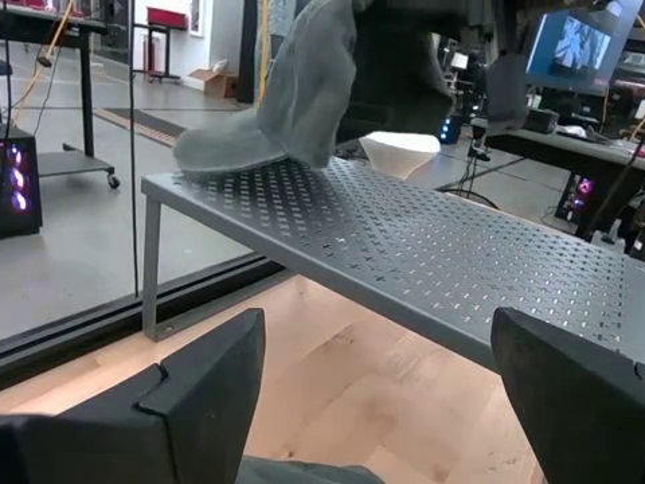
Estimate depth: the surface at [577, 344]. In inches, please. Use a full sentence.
Relative to the camera, the surface at [577, 344] sits at a depth of 3.1 in.
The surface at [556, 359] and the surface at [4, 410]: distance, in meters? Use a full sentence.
The 3D distance between the surface at [556, 359] and the surface at [4, 410] comes to 0.344 m.
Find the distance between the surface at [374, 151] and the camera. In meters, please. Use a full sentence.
Along the camera's viewing axis, the surface at [374, 151] is 0.469 m out.
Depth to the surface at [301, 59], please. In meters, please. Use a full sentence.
From the lens, the surface at [301, 59] is about 0.271 m away.
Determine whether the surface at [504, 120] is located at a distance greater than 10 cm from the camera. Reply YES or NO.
YES.
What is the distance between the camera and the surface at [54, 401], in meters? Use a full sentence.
The surface at [54, 401] sits 0.305 m from the camera.
